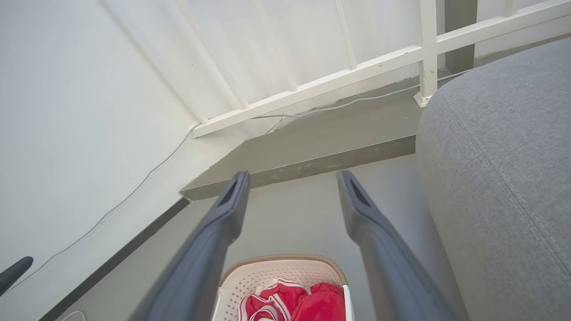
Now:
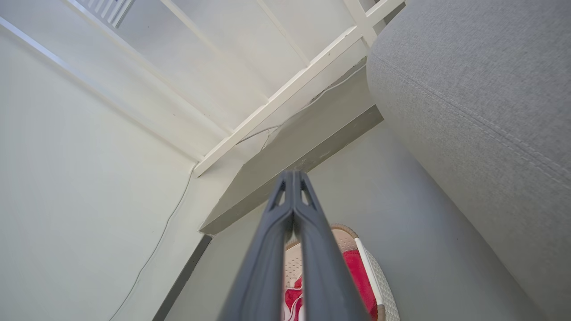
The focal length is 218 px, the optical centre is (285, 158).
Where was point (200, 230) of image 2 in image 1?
[181, 191]
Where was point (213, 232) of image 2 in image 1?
[192, 197]
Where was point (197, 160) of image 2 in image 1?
[200, 121]
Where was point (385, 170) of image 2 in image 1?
[390, 210]
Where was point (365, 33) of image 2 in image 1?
[426, 58]
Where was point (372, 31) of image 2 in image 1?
[434, 59]
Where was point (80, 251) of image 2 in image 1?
[50, 175]
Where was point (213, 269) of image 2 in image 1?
[182, 235]
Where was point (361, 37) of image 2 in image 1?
[420, 61]
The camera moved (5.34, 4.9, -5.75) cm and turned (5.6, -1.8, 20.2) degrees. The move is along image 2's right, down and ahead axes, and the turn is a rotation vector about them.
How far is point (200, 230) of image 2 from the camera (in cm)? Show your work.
Same point in image 1: (181, 191)
Lens distortion: small
Corrected for the turn = (181, 191) rotated by (-5.6, 1.8, -20.2) degrees = (208, 246)
Disparity in y = 246 − 230 = 16 px
Pixels from centre = 246 − 158 = 88 px
Depth = (focal length × move down − pixels from centre × move ahead) ÷ disparity = (218 × 4.9 − 88 × (-5.75)) ÷ 16 = (1068.2 − (-506)) ÷ 16 = 1574.2 ÷ 16 = 98.4 cm
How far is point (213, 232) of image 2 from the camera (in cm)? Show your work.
Same point in image 1: (192, 197)
Lens distortion: small
Corrected for the turn = (192, 197) rotated by (-5.6, 1.8, -20.2) degrees = (220, 248)
Disparity in y = 248 − 232 = 16 px
Pixels from centre = 248 − 158 = 90 px
Depth = (focal length × move down − pixels from centre × move ahead) ÷ disparity = (218 × 4.9 − 90 × (-5.75)) ÷ 16 = (1068.2 − (-517.5)) ÷ 16 = 1585.7 ÷ 16 = 99.1 cm
